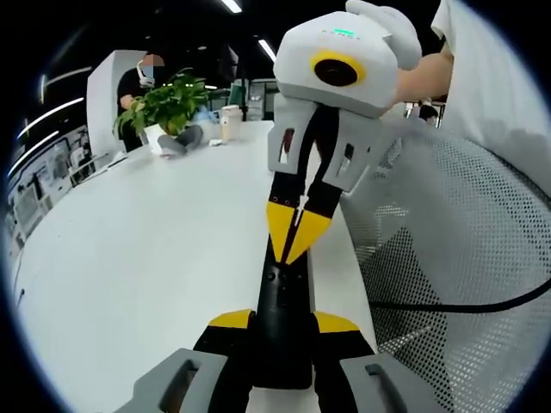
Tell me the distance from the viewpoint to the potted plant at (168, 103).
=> Roughly 41.0 cm.
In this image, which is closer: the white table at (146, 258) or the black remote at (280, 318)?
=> The black remote is in front.
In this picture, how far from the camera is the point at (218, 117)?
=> I'd estimate 61.2 cm.
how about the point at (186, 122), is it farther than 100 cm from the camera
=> No
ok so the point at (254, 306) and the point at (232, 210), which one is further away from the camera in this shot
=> The point at (232, 210) is more distant.
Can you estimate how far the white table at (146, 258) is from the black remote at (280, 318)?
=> Looks like 16.7 cm.
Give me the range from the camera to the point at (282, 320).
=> Close to 11.9 cm.
